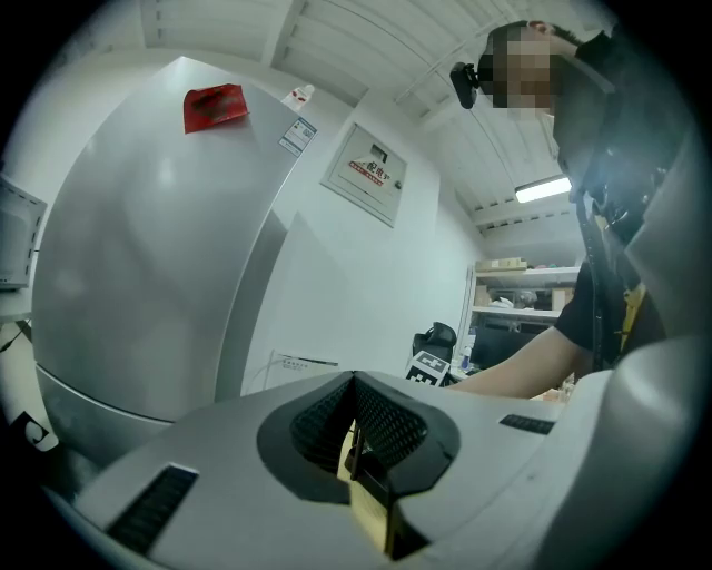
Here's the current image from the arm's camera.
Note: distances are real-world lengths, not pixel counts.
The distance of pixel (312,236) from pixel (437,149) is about 1595 mm.
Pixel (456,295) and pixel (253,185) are 2000 mm apart.
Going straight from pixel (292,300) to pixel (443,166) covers 2147 mm.
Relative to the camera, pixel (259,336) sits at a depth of 596 mm.
